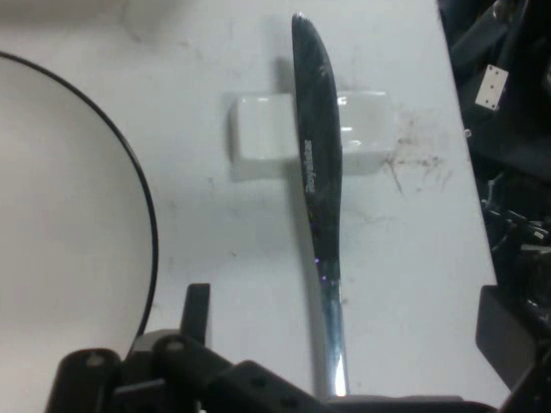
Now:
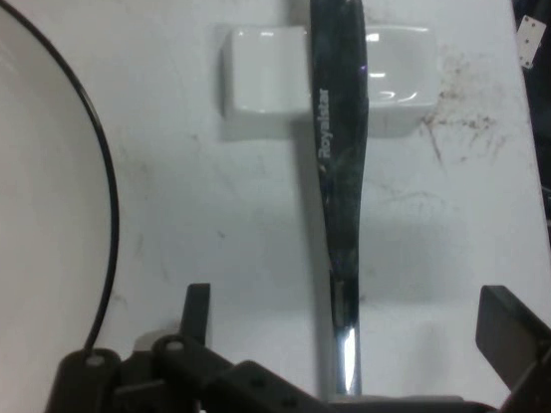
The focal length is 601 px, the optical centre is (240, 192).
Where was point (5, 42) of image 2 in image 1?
[66, 112]
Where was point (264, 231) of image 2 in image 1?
[266, 250]
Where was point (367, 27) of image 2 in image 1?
[338, 92]
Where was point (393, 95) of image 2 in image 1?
[359, 143]
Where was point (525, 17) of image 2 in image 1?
[489, 66]
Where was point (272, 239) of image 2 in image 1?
[273, 256]
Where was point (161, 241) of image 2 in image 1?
[187, 260]
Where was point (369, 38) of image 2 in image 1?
[339, 101]
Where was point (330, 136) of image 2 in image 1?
[314, 175]
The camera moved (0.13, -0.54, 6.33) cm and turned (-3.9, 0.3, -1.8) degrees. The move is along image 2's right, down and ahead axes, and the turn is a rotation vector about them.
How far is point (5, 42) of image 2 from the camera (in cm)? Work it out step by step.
In image 1: (66, 112)
Lens distortion: small
Corrected for the turn = (66, 112) rotated by (3.9, -0.3, 1.8) degrees = (64, 64)
Shift in x = 64 − 5 = 59 px
Pixels from centre = 64 − 240 = -176 px
Depth = (focal length × move right − pixels from centre × move ahead) ÷ shift = (601 × 0.13 − (-176) × 6.33) ÷ 59 = (78.13 − (-1114.08)) ÷ 59 = 1192.21 ÷ 59 = 20.2 cm
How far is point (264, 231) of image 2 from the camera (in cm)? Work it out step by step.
In image 1: (266, 250)
Lens distortion: small
Corrected for the turn = (266, 250) rotated by (3.9, -0.3, 1.8) degrees = (262, 210)
Shift in y = 210 − 231 = -21 px
Pixels from centre = 210 − 192 = 18 px
Depth = (focal length × move down − pixels from centre × move ahead) ÷ shift = (601 × (-0.54) − 18 × 6.33) ÷ (-21) = (-324.54 − 113.94) ÷ (-21) = -438.48 ÷ (-21) = 20.9 cm
